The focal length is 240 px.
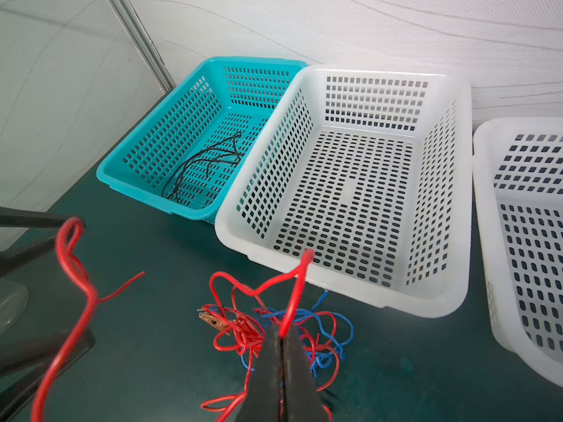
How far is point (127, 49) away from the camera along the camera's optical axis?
61.7 cm

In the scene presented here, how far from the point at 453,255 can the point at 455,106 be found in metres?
0.218

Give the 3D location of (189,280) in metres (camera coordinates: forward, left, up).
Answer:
(0.378, 0.145, -0.102)

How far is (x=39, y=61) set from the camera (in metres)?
0.484

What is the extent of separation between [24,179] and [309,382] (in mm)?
736

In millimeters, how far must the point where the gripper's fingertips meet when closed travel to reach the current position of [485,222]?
238

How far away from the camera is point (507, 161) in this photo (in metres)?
0.305

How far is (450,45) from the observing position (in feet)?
1.148

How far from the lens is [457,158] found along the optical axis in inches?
10.82

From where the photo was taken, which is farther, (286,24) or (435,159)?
(286,24)

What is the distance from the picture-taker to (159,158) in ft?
1.559

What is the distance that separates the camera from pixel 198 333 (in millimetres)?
333

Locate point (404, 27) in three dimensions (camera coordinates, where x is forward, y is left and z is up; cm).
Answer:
(35.8, -18.9, 26.6)

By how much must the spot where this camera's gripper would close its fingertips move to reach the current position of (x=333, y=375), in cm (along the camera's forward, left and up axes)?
(18.2, -6.0, -12.9)

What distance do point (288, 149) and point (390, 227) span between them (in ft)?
0.644

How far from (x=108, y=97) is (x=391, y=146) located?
698mm

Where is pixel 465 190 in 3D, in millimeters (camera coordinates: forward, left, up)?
(247, -191, 21)

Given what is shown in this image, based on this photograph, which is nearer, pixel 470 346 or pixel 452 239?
pixel 452 239

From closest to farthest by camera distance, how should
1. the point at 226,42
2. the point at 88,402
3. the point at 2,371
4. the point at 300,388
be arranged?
the point at 300,388, the point at 2,371, the point at 88,402, the point at 226,42

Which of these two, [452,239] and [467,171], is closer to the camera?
[452,239]

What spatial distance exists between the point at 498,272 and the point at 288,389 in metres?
0.230

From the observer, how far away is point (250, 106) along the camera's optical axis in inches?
22.15

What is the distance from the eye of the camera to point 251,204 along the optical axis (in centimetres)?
33.1

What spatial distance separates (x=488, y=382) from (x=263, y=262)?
257mm

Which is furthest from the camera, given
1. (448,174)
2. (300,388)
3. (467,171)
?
(448,174)

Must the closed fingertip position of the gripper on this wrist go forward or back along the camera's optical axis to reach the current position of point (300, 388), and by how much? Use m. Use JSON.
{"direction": "back", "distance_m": 0.031}

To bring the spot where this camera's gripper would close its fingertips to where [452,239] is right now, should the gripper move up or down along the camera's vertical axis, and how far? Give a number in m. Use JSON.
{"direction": "up", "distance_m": 0.021}
